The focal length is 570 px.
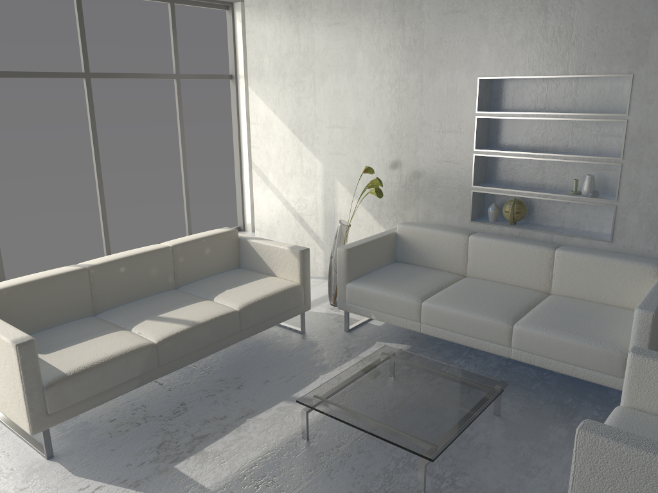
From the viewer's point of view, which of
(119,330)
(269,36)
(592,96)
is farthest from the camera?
(269,36)

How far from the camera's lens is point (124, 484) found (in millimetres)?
2412

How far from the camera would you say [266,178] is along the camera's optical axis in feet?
17.2

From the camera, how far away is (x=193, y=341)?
310cm

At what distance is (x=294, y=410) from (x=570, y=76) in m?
2.52

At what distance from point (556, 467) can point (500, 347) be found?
2.60 feet

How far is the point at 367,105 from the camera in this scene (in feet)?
14.3

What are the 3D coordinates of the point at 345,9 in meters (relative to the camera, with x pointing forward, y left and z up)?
(4.31, -0.12, 1.79)

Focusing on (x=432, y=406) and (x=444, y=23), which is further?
(x=444, y=23)

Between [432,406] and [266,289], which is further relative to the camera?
[266,289]

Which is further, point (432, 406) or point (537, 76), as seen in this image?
point (537, 76)

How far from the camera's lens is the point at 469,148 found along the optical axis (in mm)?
3925

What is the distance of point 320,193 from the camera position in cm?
487

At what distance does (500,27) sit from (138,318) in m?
2.84

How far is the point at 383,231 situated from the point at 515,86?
4.71 feet

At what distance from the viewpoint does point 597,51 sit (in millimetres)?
3298

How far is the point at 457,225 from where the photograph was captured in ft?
13.5

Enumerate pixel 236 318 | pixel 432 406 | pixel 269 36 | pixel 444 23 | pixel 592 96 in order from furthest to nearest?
pixel 269 36, pixel 444 23, pixel 592 96, pixel 236 318, pixel 432 406

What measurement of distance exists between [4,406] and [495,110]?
342cm

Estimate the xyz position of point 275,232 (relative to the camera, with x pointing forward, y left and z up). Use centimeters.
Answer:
(531, 50, 13)

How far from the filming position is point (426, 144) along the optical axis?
412cm

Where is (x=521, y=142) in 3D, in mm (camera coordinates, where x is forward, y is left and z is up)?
(3906, -1319, 711)

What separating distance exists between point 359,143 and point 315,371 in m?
1.95
